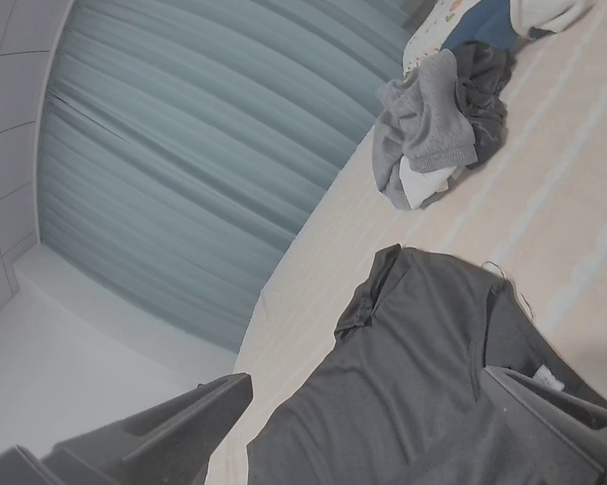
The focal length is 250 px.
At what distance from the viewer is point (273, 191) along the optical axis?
1.700 m

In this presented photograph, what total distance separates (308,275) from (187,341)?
7.556 feet

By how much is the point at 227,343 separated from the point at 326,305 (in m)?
2.419

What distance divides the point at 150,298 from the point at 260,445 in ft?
7.848

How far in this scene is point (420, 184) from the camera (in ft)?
1.013

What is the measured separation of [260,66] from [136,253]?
1.819 m

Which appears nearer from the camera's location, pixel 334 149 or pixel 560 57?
pixel 560 57

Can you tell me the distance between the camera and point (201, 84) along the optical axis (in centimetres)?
141.0

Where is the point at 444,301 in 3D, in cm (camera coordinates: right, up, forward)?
(13.0, -5.6, 20.6)

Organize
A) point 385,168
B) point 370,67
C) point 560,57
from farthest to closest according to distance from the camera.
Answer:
point 370,67, point 385,168, point 560,57

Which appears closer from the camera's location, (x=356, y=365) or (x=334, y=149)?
(x=356, y=365)

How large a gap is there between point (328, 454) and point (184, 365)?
2560 mm

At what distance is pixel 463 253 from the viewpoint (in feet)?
0.732

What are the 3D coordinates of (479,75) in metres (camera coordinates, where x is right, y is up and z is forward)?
(0.252, 0.261, 0.276)

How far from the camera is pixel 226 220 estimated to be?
72.80 inches

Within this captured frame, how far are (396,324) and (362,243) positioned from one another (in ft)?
0.812

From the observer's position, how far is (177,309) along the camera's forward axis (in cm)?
237.0

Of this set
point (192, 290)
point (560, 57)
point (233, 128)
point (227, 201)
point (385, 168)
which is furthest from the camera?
point (192, 290)

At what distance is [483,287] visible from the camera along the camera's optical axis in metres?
0.169

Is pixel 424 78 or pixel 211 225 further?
pixel 211 225

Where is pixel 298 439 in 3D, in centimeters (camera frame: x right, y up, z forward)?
(-2.1, -29.8, 32.6)

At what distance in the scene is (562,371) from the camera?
0.287 feet

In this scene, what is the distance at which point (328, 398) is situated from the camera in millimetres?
314
